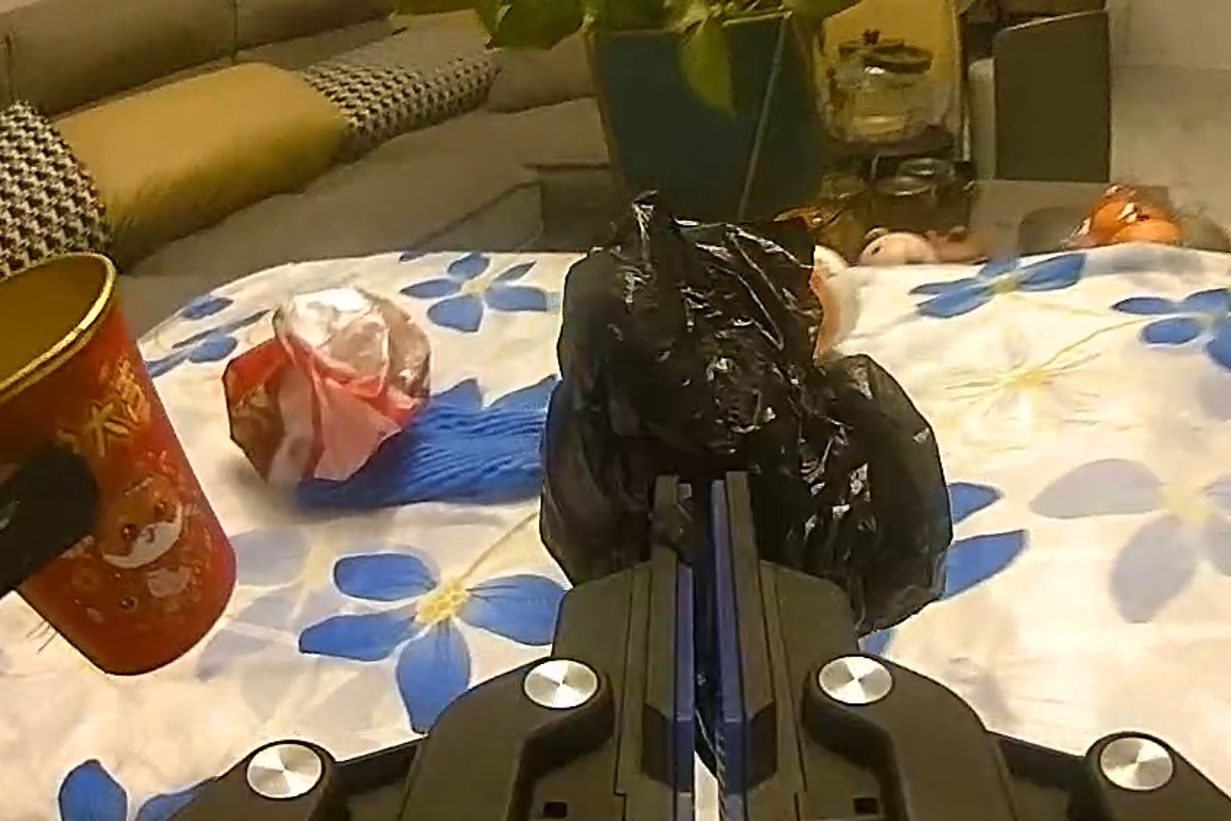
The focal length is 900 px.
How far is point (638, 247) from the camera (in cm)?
14.4
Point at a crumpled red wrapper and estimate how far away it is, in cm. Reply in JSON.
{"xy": [335, 401], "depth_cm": 34.0}
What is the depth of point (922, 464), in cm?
13.4
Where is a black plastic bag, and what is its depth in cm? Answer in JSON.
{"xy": [734, 401], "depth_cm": 13.1}
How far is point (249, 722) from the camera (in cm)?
24.1
